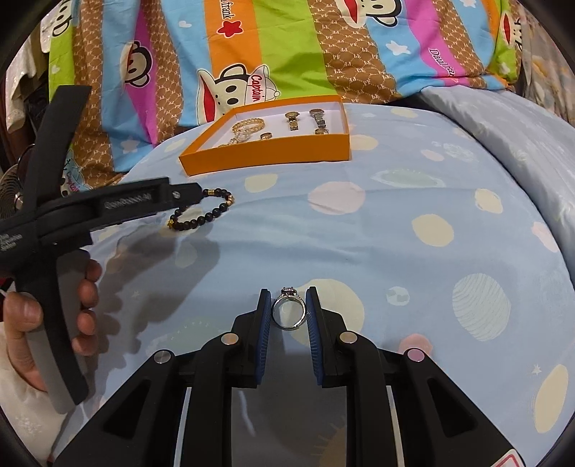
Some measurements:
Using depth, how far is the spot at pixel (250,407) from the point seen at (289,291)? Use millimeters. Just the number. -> 73
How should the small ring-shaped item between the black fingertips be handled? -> Grip it lightly and squarely so it doesn't bend or slip out.
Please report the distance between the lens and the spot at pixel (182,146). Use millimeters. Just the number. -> 373
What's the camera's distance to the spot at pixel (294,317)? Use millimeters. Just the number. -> 123
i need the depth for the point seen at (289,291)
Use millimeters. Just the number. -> 132
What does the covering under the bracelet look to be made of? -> It looks like soft woven fabric.
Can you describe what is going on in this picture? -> A black gripper holds a small ring-shaped item over a pale blue spotted cloth, with a beaded bracelet and an orange-sided tray of small items beyond it and a hand gripping a black handle at the left.
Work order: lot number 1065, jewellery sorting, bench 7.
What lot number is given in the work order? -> Lot number 1065
